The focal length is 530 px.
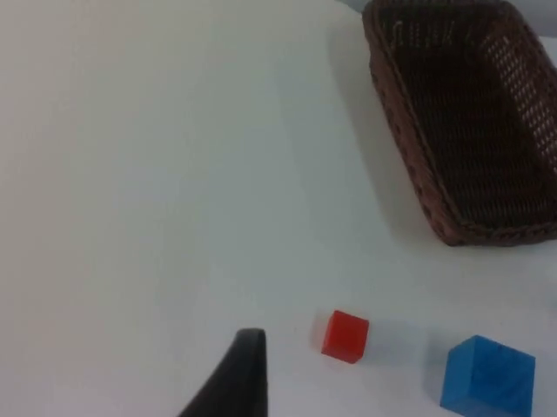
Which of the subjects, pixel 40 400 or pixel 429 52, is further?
pixel 429 52

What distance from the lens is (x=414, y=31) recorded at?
0.59 meters

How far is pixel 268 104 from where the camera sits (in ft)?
1.82

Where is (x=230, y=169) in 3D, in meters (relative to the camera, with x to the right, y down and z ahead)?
(-0.049, -0.046, 0.507)

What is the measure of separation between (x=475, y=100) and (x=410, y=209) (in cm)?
16.7

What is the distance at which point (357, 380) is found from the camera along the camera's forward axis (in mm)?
428

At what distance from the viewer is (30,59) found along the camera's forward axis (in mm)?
531

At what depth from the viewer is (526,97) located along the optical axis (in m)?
0.57

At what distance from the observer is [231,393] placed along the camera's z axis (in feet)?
0.38

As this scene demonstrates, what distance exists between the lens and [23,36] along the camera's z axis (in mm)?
544

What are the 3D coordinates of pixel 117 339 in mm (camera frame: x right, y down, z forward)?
(-127, 93, 413)

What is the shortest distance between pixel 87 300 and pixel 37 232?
75 millimetres

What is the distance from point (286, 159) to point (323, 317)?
0.535 ft

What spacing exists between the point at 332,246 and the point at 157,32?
303 millimetres

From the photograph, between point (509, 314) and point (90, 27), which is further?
point (90, 27)

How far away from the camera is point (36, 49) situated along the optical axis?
1.766ft
